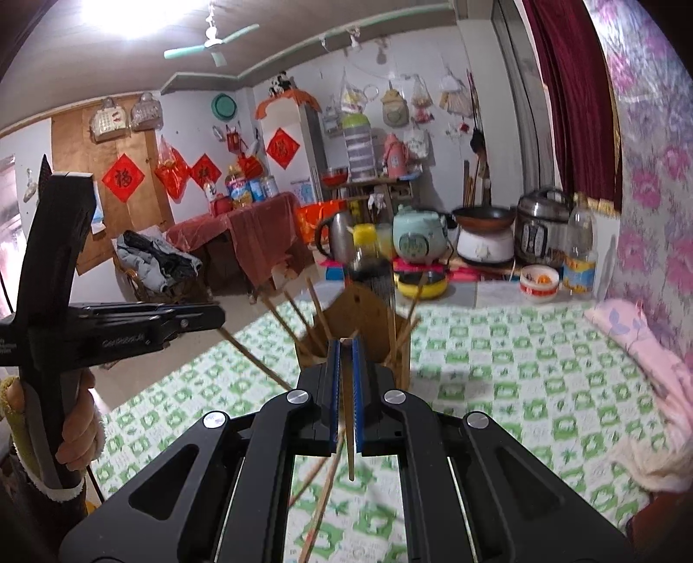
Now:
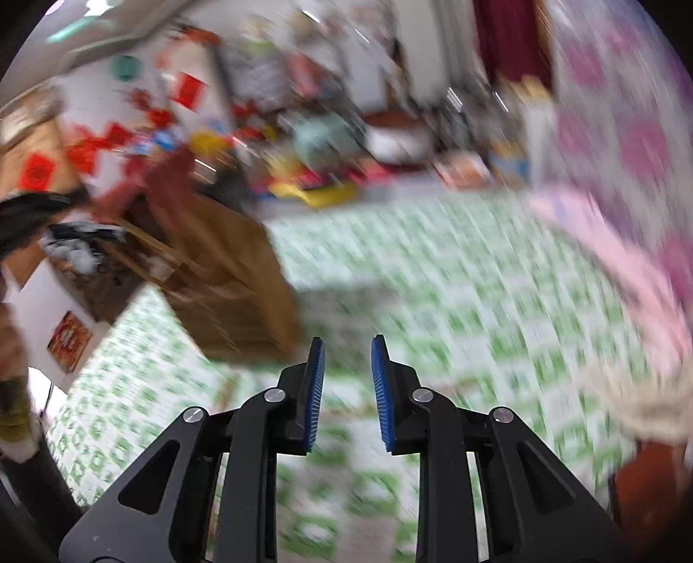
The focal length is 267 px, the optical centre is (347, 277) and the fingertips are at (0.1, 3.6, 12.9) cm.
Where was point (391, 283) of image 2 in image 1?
[480, 374]
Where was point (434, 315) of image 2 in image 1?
[514, 403]
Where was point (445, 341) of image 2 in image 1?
[521, 424]
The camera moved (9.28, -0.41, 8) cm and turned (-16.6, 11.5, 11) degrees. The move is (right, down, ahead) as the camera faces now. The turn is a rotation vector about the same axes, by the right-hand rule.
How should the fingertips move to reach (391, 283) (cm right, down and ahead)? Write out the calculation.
Match in image 1: (480, 374)
Lens distortion: too large to triangulate
Depth by eye: about 37.4 cm
Right of the camera = (x - centre x) * depth / focal length = (391 - 347) * 37.4 / 267 = 6.2 cm
Down from the camera = (y - centre y) * depth / focal length = (283 - 277) * 37.4 / 267 = 0.8 cm
From the fingertips = (right, down, depth) - fingertips = (6.2, 0.8, 37.4) - (0.1, 3.6, 12.9) = (6.1, -2.8, 24.5) cm
If I closed now, would that point be between the fingertips? no
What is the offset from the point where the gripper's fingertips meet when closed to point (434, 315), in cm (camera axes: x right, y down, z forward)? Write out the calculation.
Match in image 1: (514, 403)
Lens distortion: too large to triangulate
Depth by eye: about 30.8 cm
Right of the camera: about 10.5 cm
Down from the camera: about 4.5 cm
From the fingertips = (right, down, depth) - fingertips = (10.5, 4.5, 30.8) - (0.1, 3.6, 12.9) = (10.4, 0.9, 17.9) cm
If I closed now, would that point be between the fingertips? no
